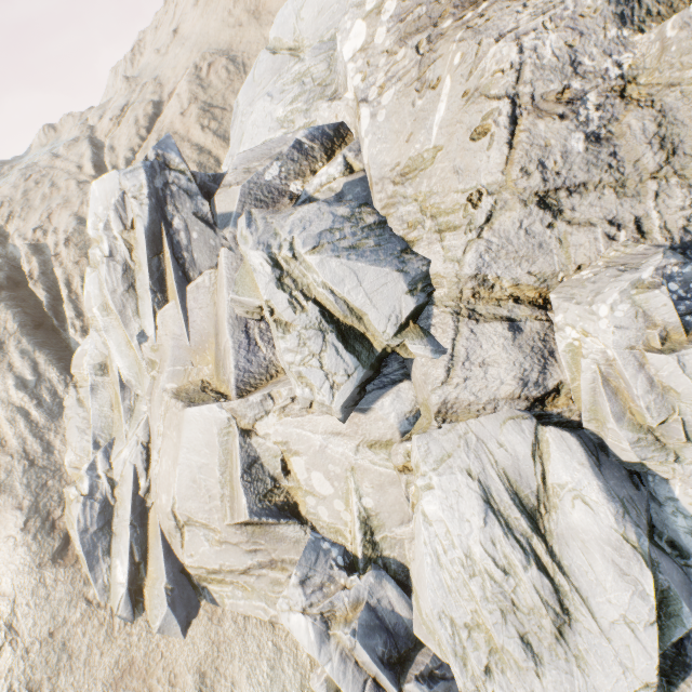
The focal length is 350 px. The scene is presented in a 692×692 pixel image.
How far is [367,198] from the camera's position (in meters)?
10.0

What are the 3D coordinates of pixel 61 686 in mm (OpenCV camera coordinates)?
(-9862, 11771, 11977)

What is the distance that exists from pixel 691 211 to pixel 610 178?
1.62 metres

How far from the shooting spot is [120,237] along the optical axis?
13.1m

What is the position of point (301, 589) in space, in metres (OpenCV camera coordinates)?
(-1.32, 7.16, 10.16)

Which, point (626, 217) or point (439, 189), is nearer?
point (626, 217)

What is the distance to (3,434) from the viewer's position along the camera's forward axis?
55.9 ft

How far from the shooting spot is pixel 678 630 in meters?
6.35

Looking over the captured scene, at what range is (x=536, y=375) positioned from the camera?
7906 millimetres

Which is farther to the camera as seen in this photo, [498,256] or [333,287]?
[333,287]

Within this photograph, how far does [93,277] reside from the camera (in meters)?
15.8

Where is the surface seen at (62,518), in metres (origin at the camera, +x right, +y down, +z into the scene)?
(-12.30, 7.48, 15.00)

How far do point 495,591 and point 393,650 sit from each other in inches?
156

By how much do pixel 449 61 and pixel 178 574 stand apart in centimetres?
1801

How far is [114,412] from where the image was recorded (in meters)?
15.2

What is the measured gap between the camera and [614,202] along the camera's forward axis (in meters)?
7.20

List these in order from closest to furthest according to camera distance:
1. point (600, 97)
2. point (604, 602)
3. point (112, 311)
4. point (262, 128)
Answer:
1. point (604, 602)
2. point (600, 97)
3. point (112, 311)
4. point (262, 128)

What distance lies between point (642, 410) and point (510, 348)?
2595mm

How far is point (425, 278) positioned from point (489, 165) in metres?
2.82

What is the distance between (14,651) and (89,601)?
298 cm

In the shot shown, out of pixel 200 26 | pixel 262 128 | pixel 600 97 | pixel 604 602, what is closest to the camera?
pixel 604 602

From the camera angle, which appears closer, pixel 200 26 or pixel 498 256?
pixel 498 256

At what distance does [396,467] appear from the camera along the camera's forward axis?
9492mm
